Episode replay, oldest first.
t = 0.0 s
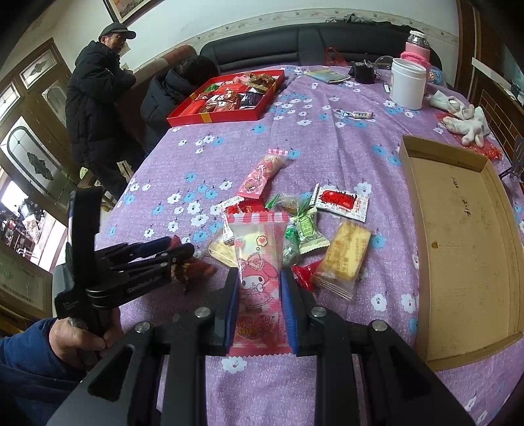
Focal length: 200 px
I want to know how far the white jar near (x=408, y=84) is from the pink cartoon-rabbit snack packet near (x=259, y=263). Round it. Approximately 47 centimetres
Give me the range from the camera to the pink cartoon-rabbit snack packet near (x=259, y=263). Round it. Approximately 12 centimetres
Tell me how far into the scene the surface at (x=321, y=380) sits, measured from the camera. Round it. Approximately 4 centimetres
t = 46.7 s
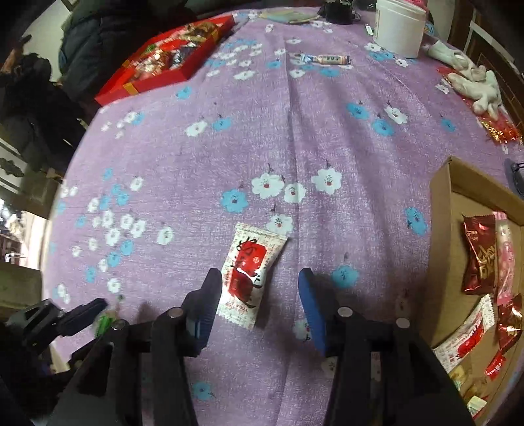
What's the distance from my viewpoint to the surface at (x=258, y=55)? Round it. Approximately 23 centimetres
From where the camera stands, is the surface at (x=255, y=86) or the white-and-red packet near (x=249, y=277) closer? The white-and-red packet near (x=249, y=277)
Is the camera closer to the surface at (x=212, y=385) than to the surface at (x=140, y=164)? Yes
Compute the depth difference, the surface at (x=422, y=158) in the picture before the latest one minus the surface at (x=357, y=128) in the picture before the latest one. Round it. Approximately -6 centimetres
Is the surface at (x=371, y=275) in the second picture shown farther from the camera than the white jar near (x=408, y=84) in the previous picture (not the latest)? No
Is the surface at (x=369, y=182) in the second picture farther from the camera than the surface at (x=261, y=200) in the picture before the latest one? No
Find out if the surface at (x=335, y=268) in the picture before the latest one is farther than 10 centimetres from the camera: Yes
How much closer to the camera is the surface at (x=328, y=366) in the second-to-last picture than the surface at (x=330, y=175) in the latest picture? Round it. 11 centimetres
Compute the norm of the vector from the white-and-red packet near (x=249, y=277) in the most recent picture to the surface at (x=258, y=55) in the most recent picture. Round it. Approximately 30 centimetres
